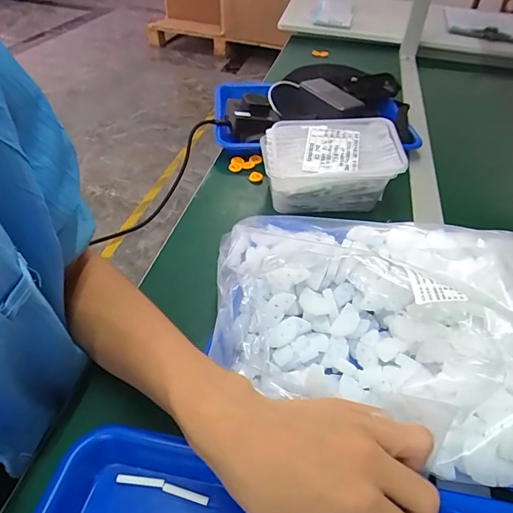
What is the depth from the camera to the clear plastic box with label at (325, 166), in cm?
56.6
